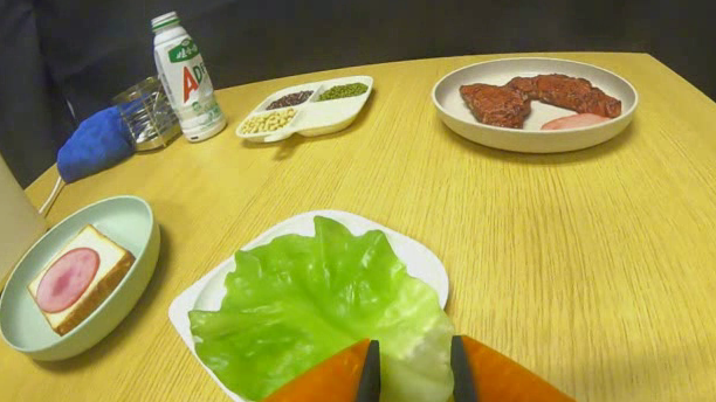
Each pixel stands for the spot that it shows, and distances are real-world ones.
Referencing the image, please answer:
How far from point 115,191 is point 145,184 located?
0.202 feet

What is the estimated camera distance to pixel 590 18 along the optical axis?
45.8cm

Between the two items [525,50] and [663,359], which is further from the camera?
[525,50]

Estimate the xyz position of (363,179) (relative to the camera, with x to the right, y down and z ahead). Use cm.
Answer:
(0.4, -2.1, 32.1)

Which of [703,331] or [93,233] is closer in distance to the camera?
[703,331]

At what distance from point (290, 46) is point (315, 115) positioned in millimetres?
300

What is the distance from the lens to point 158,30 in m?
0.414

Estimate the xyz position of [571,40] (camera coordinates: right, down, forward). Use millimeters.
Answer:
(333, -301, 496)

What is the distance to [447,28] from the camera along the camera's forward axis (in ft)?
1.795

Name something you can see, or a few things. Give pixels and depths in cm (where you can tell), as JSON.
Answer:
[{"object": "pale green plate", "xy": [125, 219], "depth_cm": 32.8}, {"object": "glass", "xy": [147, 111]}, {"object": "white tray", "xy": [414, 256]}, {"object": "white bottle", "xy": [184, 78], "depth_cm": 45.1}]

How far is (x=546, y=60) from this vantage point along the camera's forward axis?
0.378 m

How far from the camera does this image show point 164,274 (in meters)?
0.273

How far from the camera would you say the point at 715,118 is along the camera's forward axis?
24.6cm

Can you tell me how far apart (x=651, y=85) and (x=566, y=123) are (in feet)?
0.592

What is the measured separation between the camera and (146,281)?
24.1cm

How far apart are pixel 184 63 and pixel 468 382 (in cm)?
50.8

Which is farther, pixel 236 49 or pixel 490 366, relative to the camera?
pixel 236 49

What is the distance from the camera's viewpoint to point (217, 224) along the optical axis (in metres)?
0.318
